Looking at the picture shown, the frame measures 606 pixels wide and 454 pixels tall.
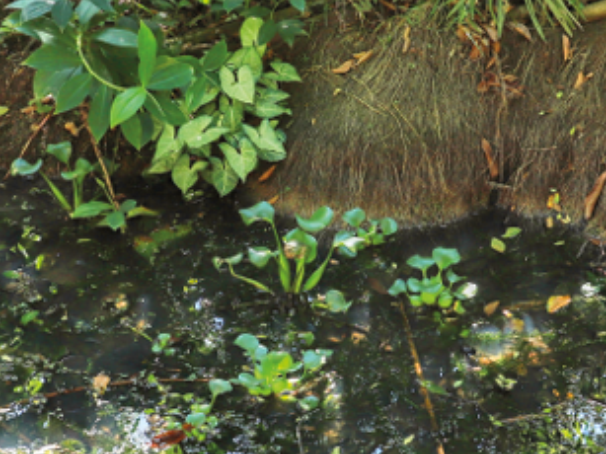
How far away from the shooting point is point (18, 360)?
235 cm

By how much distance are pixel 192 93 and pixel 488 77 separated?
2.65 ft

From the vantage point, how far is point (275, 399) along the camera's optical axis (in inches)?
85.2

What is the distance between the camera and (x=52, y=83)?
248 cm

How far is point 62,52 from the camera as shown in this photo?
251cm

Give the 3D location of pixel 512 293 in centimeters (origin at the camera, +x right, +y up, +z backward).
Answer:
(52, -16, -244)

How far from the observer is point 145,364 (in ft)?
7.54

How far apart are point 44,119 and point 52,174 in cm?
16

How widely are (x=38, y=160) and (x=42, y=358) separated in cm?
84

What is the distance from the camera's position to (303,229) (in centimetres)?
258

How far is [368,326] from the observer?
7.77 feet

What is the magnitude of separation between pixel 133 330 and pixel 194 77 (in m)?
0.71

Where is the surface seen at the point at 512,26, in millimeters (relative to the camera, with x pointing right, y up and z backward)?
(593, 560, -2822)

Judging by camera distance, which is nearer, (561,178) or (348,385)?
(348,385)

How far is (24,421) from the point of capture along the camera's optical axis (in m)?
2.17

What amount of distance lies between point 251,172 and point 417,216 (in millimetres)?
481

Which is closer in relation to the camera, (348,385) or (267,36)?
(348,385)

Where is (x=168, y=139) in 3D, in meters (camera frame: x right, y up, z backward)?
(-0.34, 0.22, -2.71)

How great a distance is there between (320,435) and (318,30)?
1312 millimetres

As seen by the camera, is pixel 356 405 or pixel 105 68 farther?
pixel 105 68

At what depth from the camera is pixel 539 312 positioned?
7.73ft
